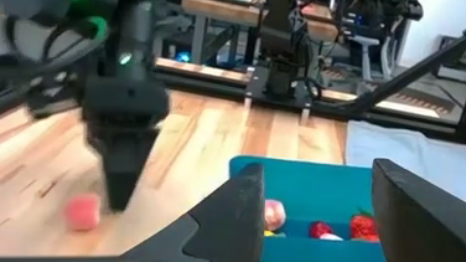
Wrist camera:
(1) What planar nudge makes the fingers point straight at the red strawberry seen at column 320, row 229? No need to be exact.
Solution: 3 cm right, 19 cm down
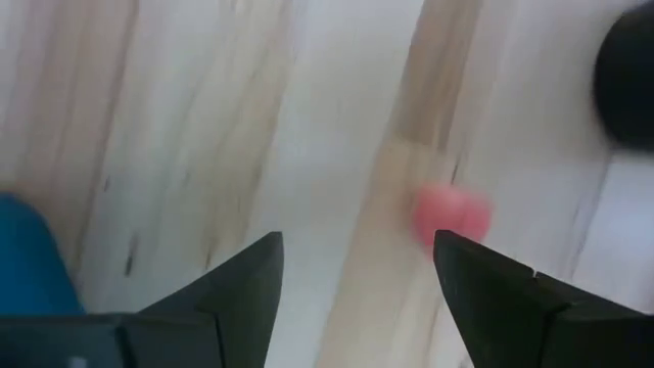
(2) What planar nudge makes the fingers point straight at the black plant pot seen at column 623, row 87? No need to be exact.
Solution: 12 cm right, 4 cm up
